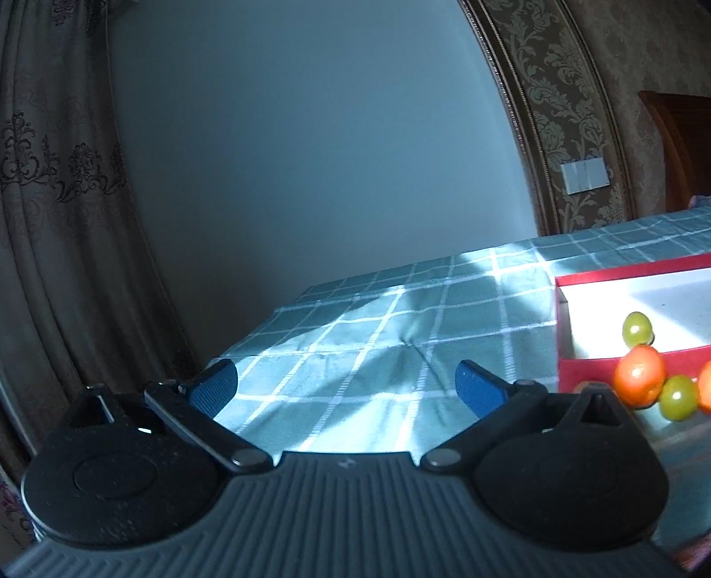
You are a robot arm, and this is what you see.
From the viewpoint of this photo, the red tray at pixel x=576, y=378 is 8.2 in away.
The distance of the teal checked tablecloth at pixel x=378, y=338 from the red tray at pixel x=576, y=378 is about 10.8 in.
Along the camera's viewing axis, the teal checked tablecloth at pixel x=378, y=338 is 17.5 in out.
